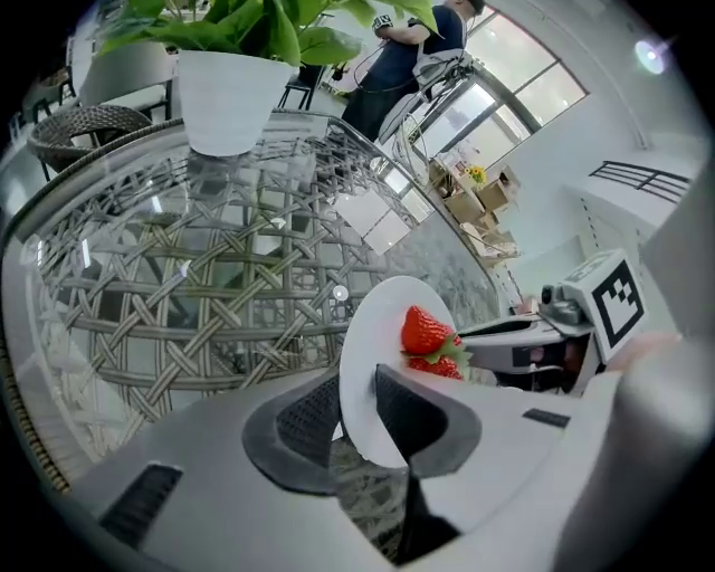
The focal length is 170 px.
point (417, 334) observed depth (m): 0.126
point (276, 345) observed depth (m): 0.104
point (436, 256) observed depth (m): 0.276
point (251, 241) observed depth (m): 0.120
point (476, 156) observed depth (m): 0.828
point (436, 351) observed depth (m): 0.126
